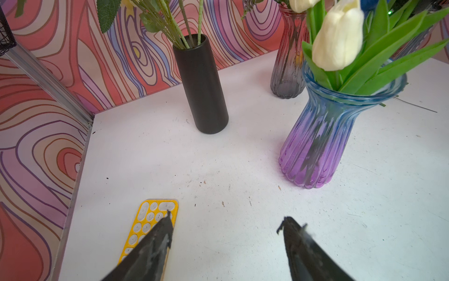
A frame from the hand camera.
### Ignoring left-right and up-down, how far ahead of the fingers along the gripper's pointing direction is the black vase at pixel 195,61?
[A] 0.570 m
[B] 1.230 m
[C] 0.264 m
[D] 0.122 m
C

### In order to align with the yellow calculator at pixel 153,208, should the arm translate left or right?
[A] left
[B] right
A

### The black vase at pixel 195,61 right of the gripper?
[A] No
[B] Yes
A

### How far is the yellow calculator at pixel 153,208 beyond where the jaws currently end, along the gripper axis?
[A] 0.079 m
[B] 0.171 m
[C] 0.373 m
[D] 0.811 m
B

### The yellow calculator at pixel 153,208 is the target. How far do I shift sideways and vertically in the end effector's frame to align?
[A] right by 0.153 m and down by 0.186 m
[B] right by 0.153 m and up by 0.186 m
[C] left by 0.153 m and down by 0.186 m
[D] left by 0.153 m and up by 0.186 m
C

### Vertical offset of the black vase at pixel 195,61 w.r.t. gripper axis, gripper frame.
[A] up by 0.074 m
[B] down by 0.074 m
A

